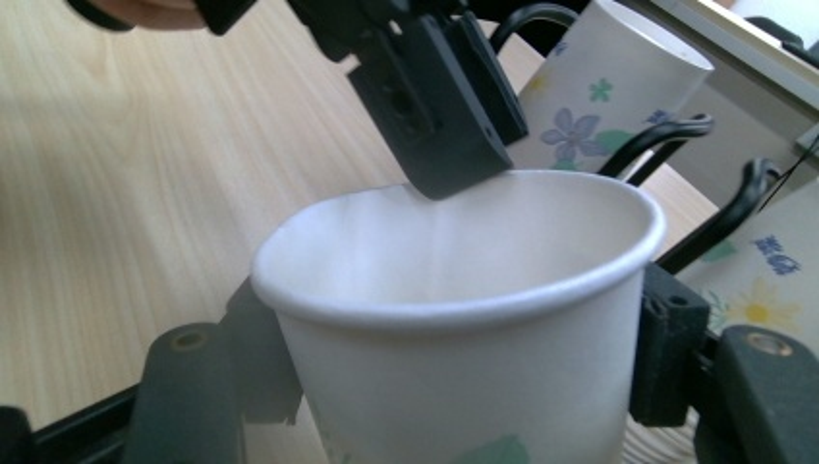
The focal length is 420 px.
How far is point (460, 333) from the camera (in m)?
0.048
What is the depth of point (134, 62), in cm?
25.9
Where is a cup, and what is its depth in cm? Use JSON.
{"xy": [516, 265], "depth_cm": 8.6}
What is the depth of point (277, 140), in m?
0.261
